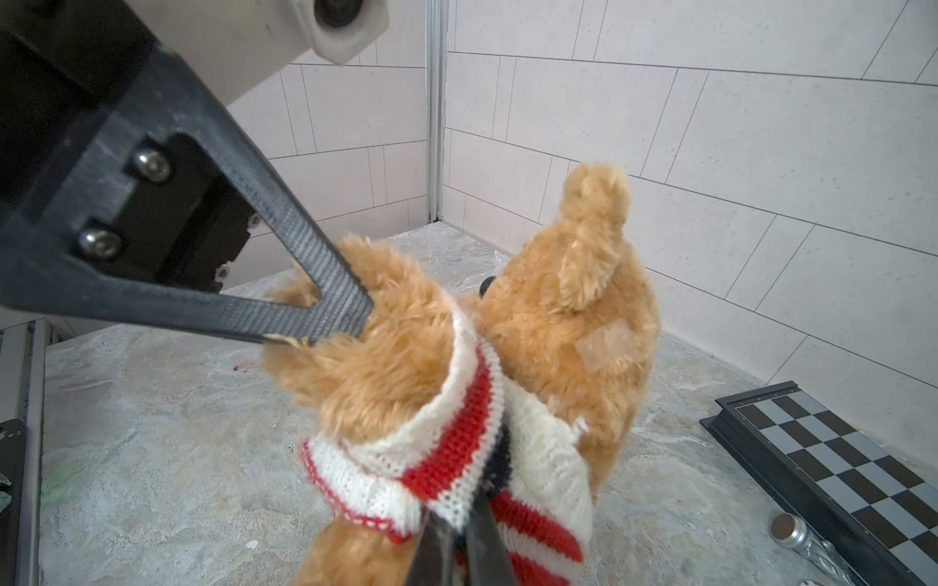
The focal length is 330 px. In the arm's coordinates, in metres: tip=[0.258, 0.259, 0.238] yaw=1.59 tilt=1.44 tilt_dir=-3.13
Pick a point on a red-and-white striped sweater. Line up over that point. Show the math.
Red-and-white striped sweater: at (446, 457)
Spot straight below the gripper: (448, 504)
Offset right in the picture ~ -0.002 m
Offset up in the picture ~ -0.002 m
Picture right, in the arm's axes = (cos(yaw), sin(yaw)) = (cos(1.59), sin(1.59)) = (-0.019, 1.000)
Picture up, in the arm's axes = (-sin(yaw), cos(yaw)) = (-1.000, -0.019)
Move = offset right * picture right + offset up * picture up = -0.002 * (-0.019, 1.000) + (-0.002) * (-1.000, -0.019) = (0.002, -0.002) m
Goal = tip + move = (0.258, 0.259) + (0.002, -0.002) = (0.260, 0.257) m
Distance to move = sqrt(0.002**2 + (-0.002)**2) = 0.003 m
Lined up before the move (within 0.02 m)? 0.003 < 0.02, so yes
